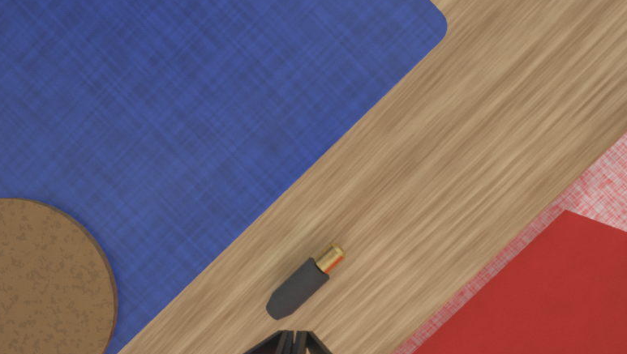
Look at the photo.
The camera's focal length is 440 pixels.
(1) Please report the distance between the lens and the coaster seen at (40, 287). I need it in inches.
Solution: About 8.8 in.
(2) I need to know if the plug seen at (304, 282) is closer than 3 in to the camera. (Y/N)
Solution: N.
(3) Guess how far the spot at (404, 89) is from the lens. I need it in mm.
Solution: About 203 mm.
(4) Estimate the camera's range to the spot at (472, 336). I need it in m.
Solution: About 0.849 m.
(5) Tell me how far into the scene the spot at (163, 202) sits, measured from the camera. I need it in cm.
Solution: About 21.7 cm.
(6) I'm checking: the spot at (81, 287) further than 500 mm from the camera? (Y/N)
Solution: N.
